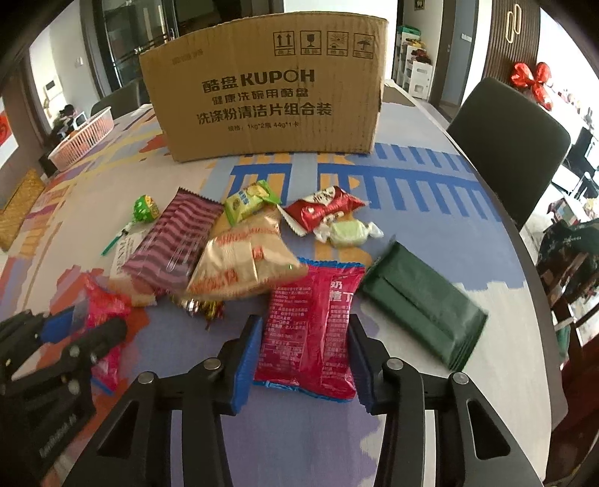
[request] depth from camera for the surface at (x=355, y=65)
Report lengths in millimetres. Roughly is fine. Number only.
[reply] 138
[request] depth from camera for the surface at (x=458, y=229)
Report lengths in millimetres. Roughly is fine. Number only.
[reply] 167
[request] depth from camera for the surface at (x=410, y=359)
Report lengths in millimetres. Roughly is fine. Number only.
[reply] 115
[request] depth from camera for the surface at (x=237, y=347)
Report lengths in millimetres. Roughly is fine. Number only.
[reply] 86
